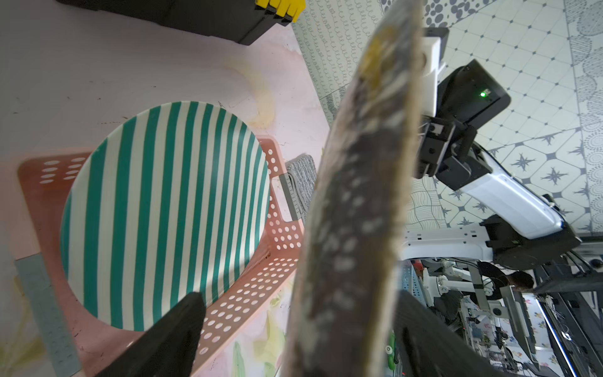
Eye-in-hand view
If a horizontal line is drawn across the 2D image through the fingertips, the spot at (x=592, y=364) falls below it.
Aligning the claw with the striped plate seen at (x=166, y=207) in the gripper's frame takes 5.4 inches to the left and 1.3 inches down.
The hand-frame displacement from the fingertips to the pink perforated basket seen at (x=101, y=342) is 7.5 inches to the left, 5.2 inches down and 2.2 inches forward.
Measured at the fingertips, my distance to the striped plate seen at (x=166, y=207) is 7.5 inches.
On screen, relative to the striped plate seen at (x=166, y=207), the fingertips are lower.
